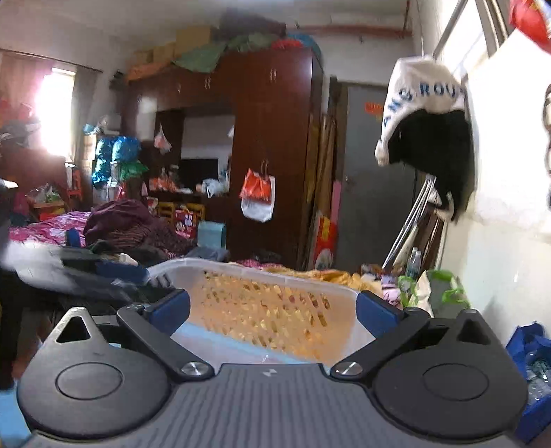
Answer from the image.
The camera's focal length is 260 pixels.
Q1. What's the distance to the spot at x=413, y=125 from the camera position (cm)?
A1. Looks like 105 centimetres.

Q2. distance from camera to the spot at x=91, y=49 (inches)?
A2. About 95 inches.

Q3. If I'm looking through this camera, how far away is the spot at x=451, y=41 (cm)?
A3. The camera is 101 centimetres from the spot at x=451, y=41.

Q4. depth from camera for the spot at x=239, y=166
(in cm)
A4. Its depth is about 258 centimetres.

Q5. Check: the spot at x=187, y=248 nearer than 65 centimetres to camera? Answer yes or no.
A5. No

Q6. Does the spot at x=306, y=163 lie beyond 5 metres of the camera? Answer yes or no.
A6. No

